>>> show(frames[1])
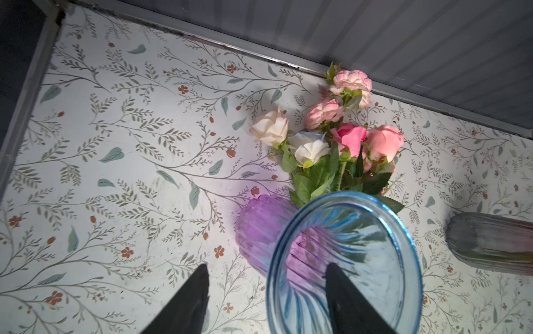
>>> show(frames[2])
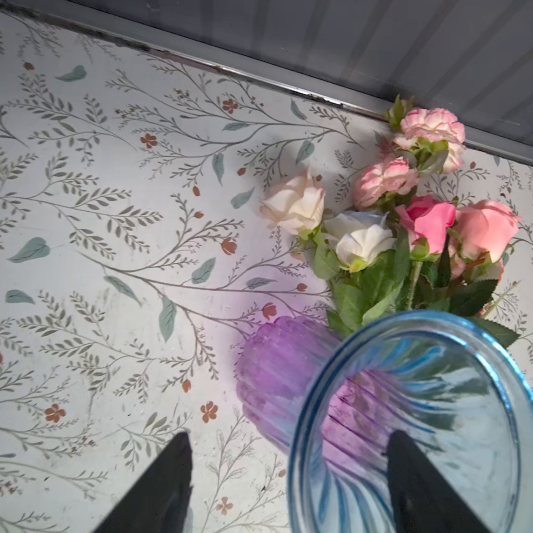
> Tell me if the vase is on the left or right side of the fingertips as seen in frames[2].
Right
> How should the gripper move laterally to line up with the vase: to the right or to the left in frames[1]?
Right
